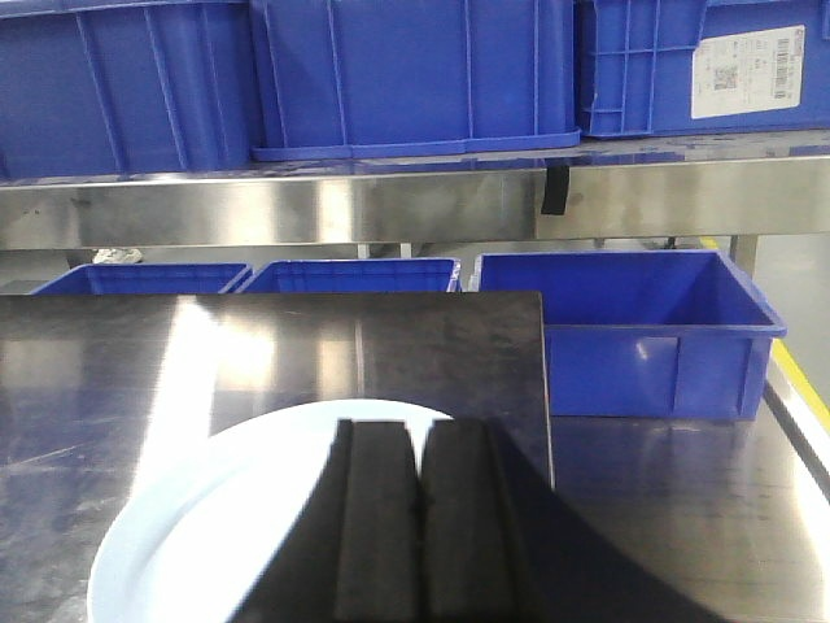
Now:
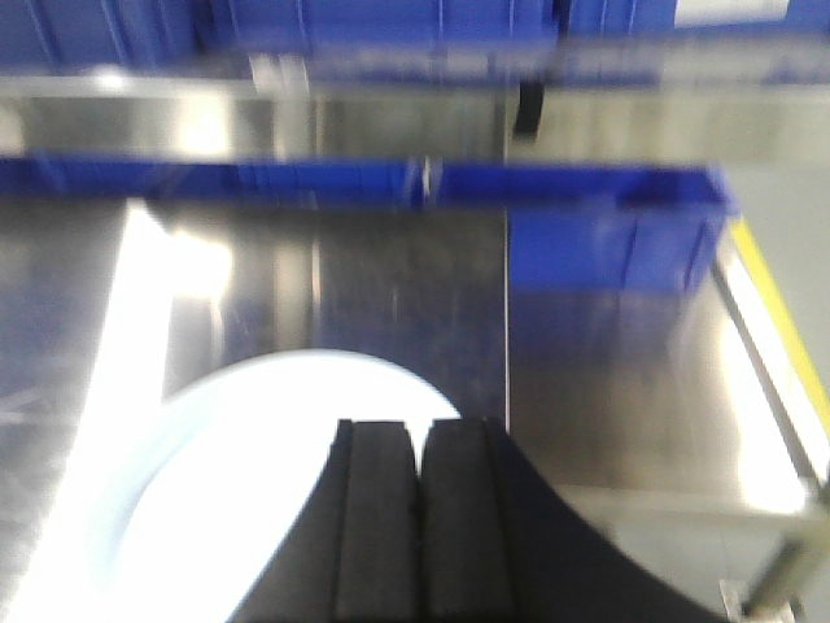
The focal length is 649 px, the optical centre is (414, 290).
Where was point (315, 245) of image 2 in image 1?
[354, 320]
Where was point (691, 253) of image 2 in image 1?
[741, 372]
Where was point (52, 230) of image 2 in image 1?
[104, 317]
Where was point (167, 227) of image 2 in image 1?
[216, 309]
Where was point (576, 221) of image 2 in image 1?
[616, 339]
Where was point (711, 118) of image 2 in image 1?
[738, 189]
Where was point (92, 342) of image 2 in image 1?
[132, 403]
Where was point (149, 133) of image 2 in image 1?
[203, 225]
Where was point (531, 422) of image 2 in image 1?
hidden
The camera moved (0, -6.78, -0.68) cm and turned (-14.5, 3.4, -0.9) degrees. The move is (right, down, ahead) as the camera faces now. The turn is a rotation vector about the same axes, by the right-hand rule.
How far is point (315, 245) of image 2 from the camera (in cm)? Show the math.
Same point in image 1: (354, 320)
Lens distortion: small
With the camera's turn undone = (354, 320) rotated by (14.5, -3.4, 0.9) degrees = (314, 152)
Parallax in y = 152 − 245 = -93 px
Pixels from centre = 152 − 290 = -138 px
Depth = (focal length × move down − pixels from centre × move ahead) / parallax = (649 × (-6.78) − (-138) × (-0.68)) / (-93) = (-4400.22 − 93.84) / (-93) = -4494.06 / (-93) = 48.3 cm
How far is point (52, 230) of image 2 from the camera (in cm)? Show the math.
Same point in image 1: (104, 317)
Lens distortion: small
With the camera's turn undone = (104, 317) rotated by (14.5, -3.4, 0.9) degrees = (48, 143)
Parallax in y = 143 − 230 = -87 px
Pixels from centre = 143 − 290 = -147 px
Depth = (focal length × move down − pixels from centre × move ahead) / parallax = (649 × (-6.78) − (-147) × (-0.68)) / (-87) = (-4400.22 − 99.96) / (-87) = -4500.18 / (-87) = 51.7 cm
